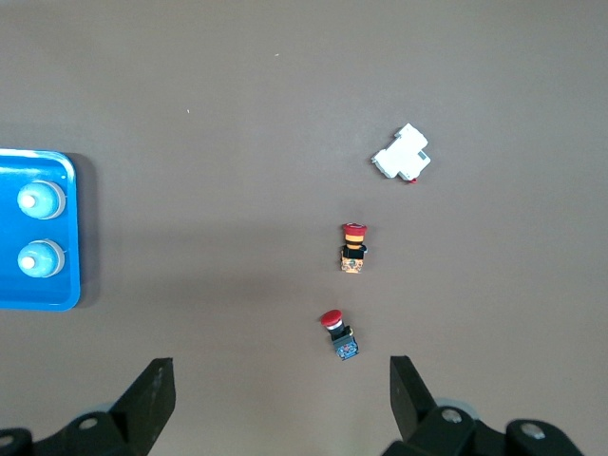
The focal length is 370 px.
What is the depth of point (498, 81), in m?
0.570
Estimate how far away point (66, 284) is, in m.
0.630
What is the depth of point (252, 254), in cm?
61.6
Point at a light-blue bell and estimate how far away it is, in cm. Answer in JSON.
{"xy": [41, 199], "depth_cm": 57.4}
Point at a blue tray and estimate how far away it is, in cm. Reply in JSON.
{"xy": [55, 294], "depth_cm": 63.0}
